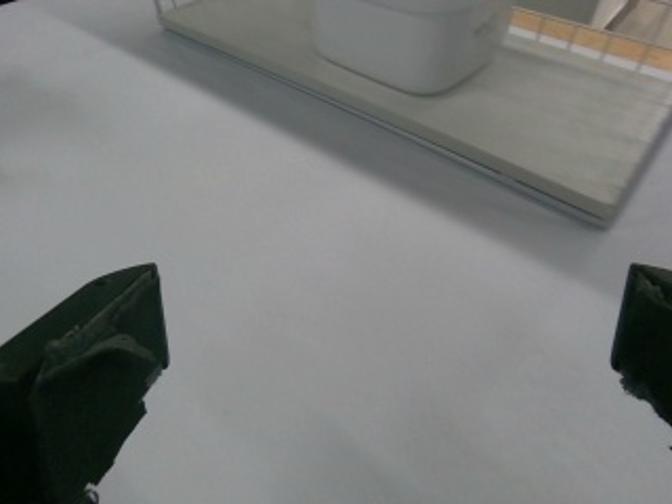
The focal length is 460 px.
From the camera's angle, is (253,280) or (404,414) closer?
(404,414)

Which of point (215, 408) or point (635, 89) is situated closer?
point (215, 408)

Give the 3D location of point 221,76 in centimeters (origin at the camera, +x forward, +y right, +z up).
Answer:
(35.4, -8.8, 13.5)

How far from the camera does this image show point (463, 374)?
0.190 meters

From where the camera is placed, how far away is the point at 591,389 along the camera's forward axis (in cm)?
18.4

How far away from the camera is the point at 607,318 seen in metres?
0.206

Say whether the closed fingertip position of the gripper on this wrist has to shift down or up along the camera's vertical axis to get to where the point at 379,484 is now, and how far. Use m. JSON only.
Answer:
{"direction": "down", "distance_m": 0.077}

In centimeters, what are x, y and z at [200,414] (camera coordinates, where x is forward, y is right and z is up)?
(18.2, -5.4, -6.5)

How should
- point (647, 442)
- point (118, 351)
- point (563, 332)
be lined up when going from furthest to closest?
1. point (563, 332)
2. point (647, 442)
3. point (118, 351)

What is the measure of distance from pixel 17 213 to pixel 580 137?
0.329 meters

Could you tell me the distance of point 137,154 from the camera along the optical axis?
0.293 m

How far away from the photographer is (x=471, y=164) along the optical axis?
27.1 cm

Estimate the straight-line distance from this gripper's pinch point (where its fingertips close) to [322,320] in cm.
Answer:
10.2

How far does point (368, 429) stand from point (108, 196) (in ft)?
0.652

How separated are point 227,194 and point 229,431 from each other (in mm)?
138

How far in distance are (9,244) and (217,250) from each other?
0.111m

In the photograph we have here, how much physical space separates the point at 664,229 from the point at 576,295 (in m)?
0.075

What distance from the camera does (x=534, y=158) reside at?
0.256 meters

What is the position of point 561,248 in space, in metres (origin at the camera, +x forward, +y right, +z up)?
(0.233, 0.117, 0.002)

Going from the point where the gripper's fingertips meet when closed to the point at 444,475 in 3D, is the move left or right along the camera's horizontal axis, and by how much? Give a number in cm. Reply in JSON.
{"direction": "right", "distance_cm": 2.8}

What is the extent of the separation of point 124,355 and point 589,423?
17.4 cm

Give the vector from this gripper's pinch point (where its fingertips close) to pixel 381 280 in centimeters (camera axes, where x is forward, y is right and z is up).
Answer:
(11.1, 1.0, -0.7)

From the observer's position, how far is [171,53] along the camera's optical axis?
381 mm

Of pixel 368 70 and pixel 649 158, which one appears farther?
pixel 368 70

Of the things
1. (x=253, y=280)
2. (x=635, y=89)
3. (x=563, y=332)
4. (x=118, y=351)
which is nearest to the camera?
(x=118, y=351)

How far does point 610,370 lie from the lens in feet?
0.619

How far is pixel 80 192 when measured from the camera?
0.271m
